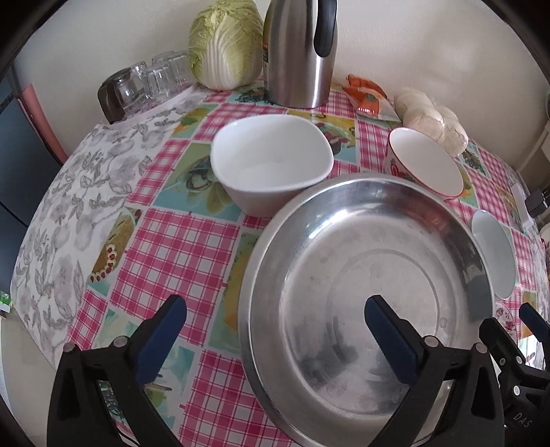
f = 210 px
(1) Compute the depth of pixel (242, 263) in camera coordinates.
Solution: 19.7 centimeters
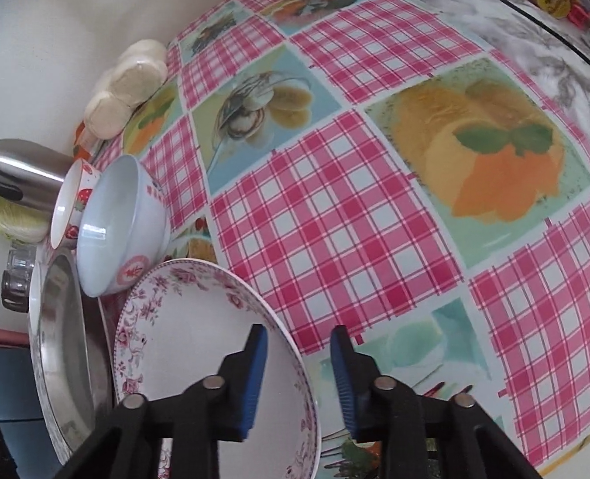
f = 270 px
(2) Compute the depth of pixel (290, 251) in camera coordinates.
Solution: 15.5 centimeters
